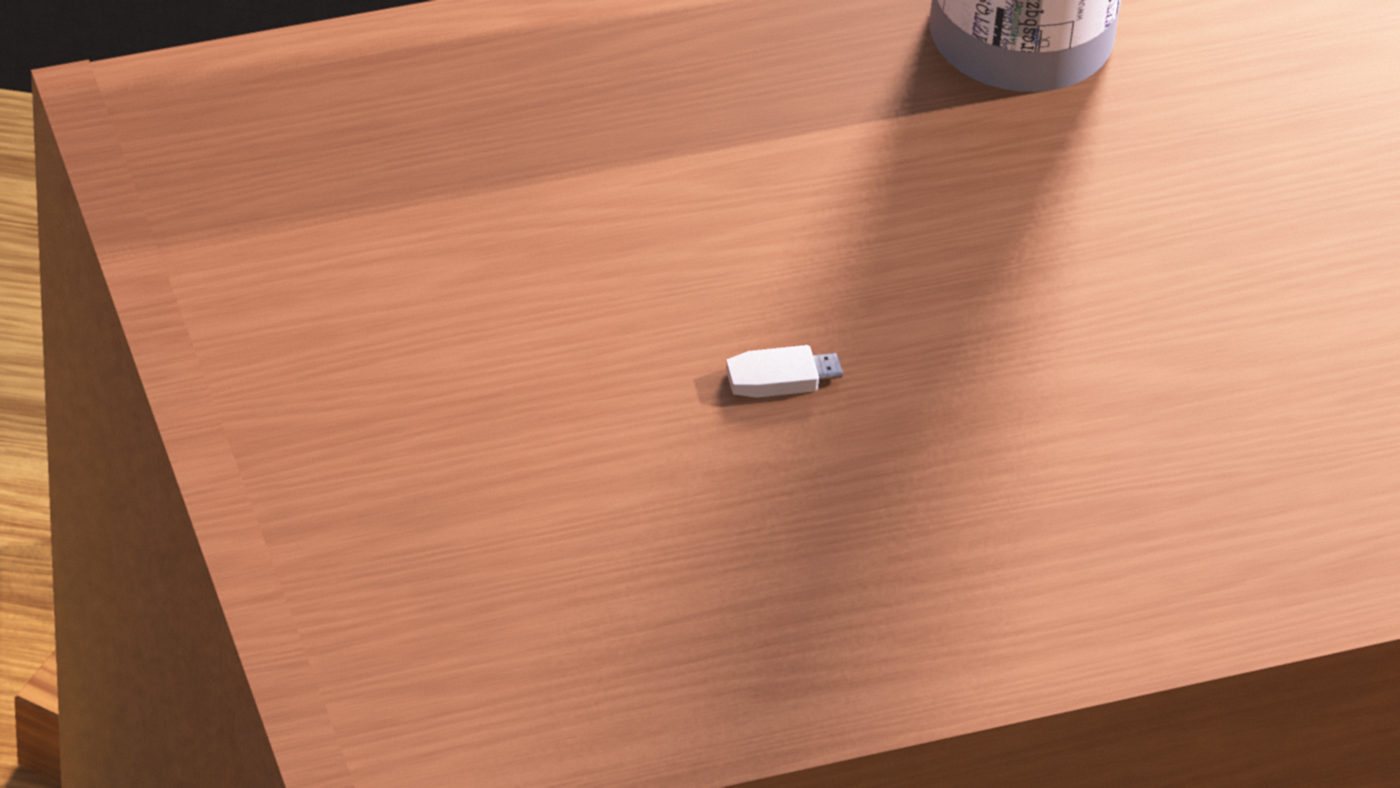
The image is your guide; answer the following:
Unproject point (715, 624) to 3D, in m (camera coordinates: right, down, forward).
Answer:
(0.004, 0.058, 1.405)

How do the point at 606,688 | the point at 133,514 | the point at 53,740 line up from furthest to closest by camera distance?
1. the point at 53,740
2. the point at 133,514
3. the point at 606,688

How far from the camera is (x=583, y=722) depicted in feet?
4.529

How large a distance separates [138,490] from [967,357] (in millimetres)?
223

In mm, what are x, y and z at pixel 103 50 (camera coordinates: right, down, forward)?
(-246, -142, 2318)

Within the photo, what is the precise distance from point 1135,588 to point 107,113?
1.030 ft

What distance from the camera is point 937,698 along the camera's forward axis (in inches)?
54.81

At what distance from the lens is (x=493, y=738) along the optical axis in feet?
4.512

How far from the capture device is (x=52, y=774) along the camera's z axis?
6.352ft

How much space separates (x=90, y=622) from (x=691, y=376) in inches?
9.67

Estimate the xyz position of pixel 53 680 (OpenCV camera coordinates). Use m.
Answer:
(-0.221, 0.098, 1.922)

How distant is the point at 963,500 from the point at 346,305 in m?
0.172

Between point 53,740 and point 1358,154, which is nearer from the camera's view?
point 1358,154

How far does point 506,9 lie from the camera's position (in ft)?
5.109

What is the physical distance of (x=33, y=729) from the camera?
192.4cm

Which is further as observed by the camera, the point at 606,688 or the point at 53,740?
the point at 53,740

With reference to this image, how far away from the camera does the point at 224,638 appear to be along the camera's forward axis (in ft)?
4.608

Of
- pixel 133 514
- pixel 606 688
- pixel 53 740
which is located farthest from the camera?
pixel 53 740

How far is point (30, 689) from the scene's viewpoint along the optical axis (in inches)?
75.54

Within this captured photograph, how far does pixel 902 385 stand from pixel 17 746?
56.5 cm

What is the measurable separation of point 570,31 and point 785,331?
0.417 ft

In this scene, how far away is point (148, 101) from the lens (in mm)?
1524

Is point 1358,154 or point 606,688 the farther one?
point 1358,154
